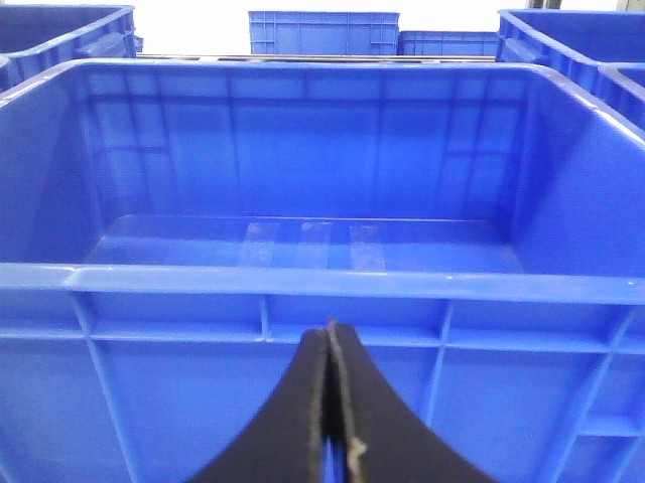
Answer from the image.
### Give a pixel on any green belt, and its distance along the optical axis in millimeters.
The camera can't see the green belt from here.

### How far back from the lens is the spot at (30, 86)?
About 365 mm.

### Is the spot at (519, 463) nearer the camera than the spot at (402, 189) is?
Yes.

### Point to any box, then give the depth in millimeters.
(323, 283), 170 mm

